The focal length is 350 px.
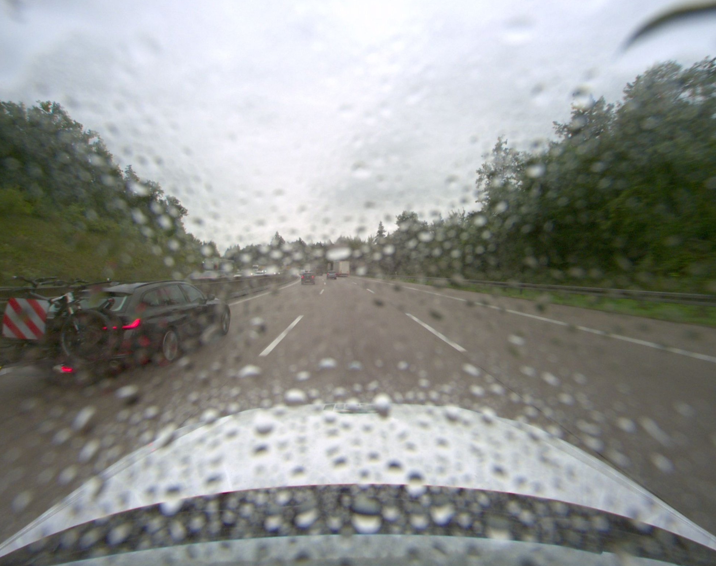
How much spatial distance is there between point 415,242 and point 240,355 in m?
68.4

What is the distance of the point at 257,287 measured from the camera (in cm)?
2767

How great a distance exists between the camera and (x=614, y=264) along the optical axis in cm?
2082

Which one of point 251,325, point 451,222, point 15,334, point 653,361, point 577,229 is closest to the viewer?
point 15,334

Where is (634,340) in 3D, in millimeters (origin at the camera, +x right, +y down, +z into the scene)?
(5689, 1166, 7527)

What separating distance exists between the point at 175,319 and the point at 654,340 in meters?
9.39

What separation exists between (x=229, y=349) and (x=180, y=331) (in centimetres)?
106

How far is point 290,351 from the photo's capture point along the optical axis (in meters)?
6.81

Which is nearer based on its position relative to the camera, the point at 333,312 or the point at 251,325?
the point at 251,325

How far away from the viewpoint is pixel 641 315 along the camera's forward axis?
1124 centimetres

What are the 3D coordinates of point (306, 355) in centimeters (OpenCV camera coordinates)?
(-95, 130, 644)

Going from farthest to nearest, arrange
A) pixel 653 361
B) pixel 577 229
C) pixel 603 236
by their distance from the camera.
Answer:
1. pixel 577 229
2. pixel 603 236
3. pixel 653 361

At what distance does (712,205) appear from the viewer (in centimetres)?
1447

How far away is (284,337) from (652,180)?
20.7 meters

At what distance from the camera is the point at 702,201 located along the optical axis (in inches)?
575

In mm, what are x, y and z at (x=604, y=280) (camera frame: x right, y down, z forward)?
(12770, -155, 18812)

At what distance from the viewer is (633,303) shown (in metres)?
14.0

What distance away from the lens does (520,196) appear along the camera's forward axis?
27.0 metres

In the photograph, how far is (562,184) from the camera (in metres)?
22.2

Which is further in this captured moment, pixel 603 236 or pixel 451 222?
pixel 451 222

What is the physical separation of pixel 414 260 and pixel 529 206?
43.5m

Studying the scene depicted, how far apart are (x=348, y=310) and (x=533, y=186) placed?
17.5 meters

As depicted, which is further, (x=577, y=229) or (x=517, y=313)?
(x=577, y=229)
